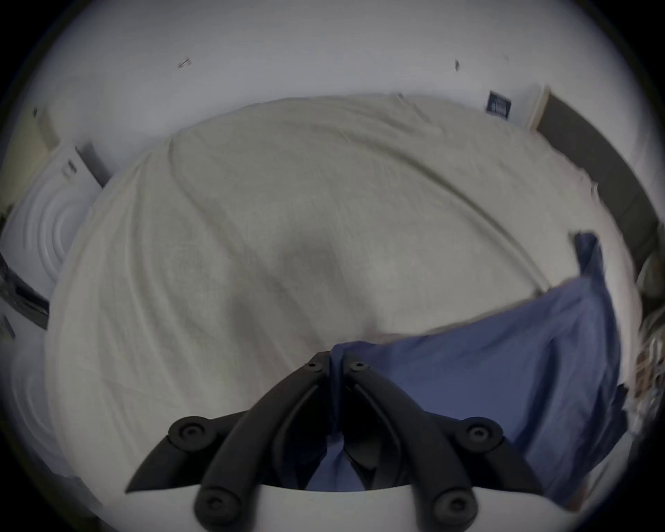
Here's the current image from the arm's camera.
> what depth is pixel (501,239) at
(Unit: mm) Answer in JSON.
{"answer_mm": 165}
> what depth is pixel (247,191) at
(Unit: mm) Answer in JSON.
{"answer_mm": 214}
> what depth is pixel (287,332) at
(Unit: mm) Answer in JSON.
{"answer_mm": 136}
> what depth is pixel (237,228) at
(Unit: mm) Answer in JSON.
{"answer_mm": 185}
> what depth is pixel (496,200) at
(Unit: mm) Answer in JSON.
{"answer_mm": 195}
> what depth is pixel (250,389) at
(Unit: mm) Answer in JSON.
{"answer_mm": 115}
